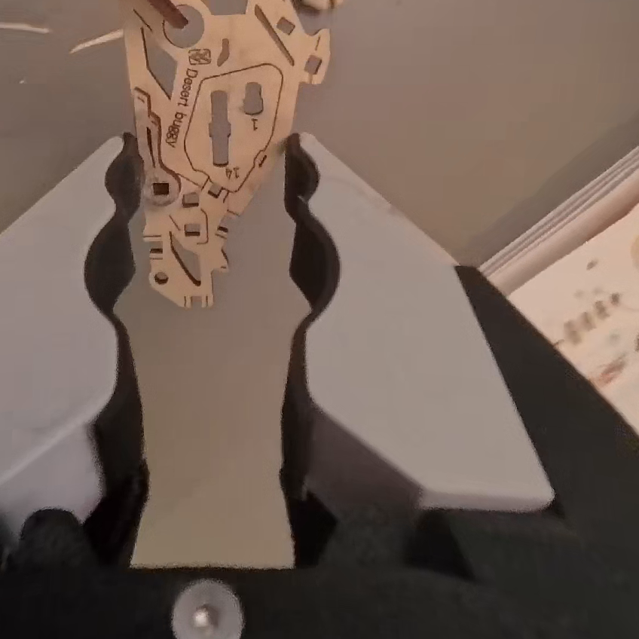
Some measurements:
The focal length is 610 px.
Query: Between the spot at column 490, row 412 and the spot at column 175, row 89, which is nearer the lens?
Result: the spot at column 490, row 412
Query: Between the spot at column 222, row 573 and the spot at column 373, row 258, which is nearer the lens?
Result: the spot at column 222, row 573
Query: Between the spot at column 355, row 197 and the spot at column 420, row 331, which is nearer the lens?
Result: the spot at column 420, row 331
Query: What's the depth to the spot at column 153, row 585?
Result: 55 mm
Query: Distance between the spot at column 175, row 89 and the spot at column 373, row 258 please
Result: 72 mm
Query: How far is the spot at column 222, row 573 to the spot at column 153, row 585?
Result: 6 mm
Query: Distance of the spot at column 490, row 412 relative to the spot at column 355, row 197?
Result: 46 mm
